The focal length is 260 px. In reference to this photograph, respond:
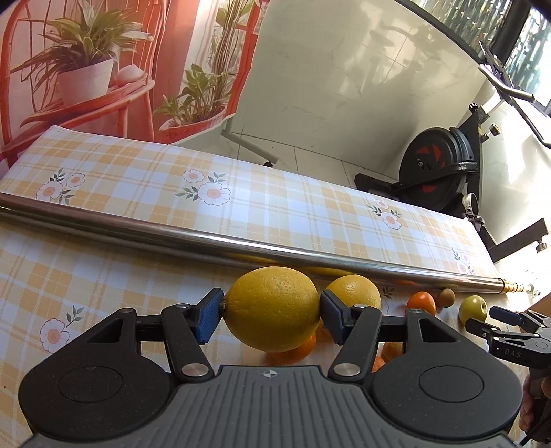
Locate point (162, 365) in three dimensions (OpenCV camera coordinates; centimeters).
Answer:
(-8.3, 10.2, 16.7)

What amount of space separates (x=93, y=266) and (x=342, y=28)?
1271mm

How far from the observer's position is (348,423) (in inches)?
1.62

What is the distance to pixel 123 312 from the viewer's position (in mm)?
89

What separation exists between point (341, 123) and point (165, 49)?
101.0 cm

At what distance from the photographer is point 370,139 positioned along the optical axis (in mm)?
1332

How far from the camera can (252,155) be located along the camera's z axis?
1.210 meters

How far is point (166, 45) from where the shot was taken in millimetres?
498

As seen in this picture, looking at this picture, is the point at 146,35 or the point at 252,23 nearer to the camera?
the point at 146,35

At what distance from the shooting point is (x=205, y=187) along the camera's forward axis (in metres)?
0.302

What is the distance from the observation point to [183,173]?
0.308 meters

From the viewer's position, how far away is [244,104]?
116.6cm

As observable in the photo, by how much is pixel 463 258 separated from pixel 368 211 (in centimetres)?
22.4

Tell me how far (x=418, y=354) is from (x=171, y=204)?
26.9 cm

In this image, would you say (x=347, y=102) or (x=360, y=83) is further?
(x=347, y=102)

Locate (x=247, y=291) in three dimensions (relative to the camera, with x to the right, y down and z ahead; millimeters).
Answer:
(-13, 31, 135)

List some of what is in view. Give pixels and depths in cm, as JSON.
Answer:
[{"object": "steel pole", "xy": [241, 243], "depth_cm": 23.0}, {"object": "small brown fruit", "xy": [446, 297], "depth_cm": 27.7}, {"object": "green apple", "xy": [473, 308], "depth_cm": 25.9}, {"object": "table", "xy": [103, 275], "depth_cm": 19.4}, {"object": "large yellow citrus", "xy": [272, 312], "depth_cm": 12.7}]

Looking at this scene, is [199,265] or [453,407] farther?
[199,265]
